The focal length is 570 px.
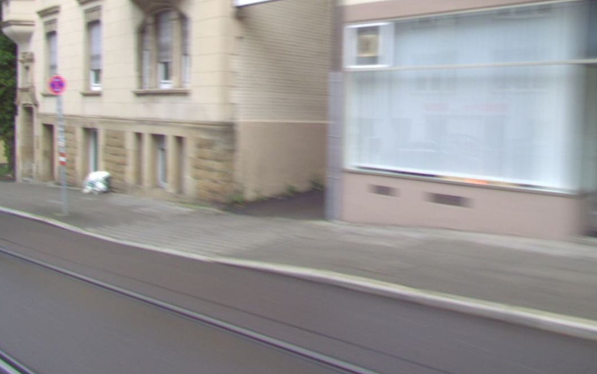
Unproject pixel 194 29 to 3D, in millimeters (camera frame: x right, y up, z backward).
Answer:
(-2378, 3522, -13007)

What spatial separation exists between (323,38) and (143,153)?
5554mm

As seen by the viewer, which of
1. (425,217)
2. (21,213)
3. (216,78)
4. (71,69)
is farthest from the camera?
(71,69)

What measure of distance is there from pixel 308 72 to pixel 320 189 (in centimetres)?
288

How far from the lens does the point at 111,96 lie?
16632 millimetres

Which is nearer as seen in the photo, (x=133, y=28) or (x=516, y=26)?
(x=516, y=26)

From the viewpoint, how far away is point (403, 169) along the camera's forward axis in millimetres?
9198

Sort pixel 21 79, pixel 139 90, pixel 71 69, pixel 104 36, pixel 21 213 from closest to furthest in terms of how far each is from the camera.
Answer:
1. pixel 21 213
2. pixel 139 90
3. pixel 104 36
4. pixel 71 69
5. pixel 21 79

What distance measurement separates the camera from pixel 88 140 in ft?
60.8

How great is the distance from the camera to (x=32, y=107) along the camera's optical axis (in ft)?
72.3

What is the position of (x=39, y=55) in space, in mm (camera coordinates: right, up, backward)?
(-9559, 4747, -21368)

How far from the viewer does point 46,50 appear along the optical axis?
21043 millimetres

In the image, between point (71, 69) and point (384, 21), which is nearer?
point (384, 21)

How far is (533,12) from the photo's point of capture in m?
7.51

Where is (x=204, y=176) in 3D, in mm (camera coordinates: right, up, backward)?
(-2089, 249, -12904)

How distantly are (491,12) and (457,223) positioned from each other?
3040 mm

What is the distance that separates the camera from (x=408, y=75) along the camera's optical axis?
8.98 meters

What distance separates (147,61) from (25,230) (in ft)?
19.1

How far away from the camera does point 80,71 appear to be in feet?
60.3

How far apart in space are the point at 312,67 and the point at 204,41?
2848 mm

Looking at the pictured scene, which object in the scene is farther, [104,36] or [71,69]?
[71,69]

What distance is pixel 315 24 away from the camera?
553 inches

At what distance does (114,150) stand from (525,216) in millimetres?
12163
